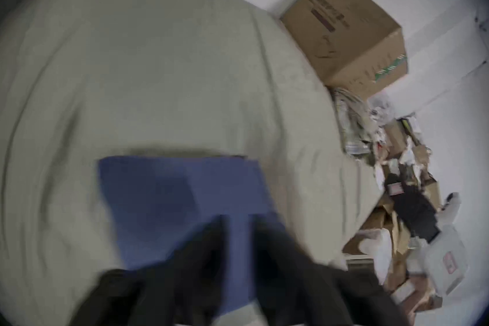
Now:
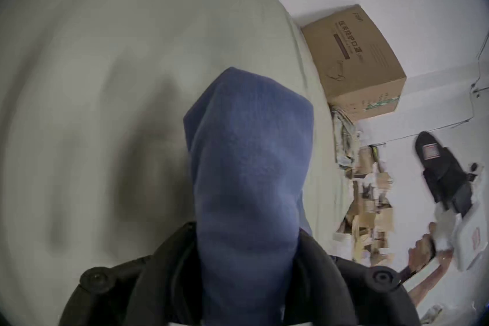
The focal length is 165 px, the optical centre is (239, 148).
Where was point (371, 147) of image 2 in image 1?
[400, 121]
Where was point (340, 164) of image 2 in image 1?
[351, 153]
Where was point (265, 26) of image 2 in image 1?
[195, 36]
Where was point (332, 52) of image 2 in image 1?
[316, 30]
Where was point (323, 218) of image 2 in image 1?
[317, 230]
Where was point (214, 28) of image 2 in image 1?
[109, 75]
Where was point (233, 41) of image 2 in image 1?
[130, 76]
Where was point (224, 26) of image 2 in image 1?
[122, 66]
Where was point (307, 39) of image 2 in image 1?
[288, 27]
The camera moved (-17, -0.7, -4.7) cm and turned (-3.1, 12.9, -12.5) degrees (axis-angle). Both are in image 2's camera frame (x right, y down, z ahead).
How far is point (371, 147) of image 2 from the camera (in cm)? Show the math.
In image 1: (400, 121)
Lens distortion: too large to triangulate
Depth ≈ 210.7 cm
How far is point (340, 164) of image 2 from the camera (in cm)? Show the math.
In image 1: (351, 153)
Lens distortion: too large to triangulate
Depth ≈ 62.8 cm
